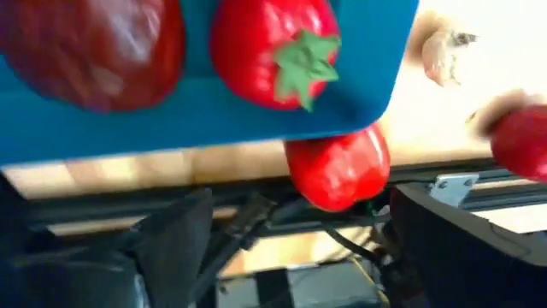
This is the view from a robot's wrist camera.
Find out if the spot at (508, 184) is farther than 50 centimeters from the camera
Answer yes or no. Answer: No.
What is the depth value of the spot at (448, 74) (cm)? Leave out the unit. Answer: 18.9
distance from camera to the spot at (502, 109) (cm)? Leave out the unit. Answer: 26.1
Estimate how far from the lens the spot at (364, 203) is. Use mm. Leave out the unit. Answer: 290
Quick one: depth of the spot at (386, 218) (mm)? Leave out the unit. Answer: 284
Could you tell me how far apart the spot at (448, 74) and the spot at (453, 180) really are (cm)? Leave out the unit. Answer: 13.9
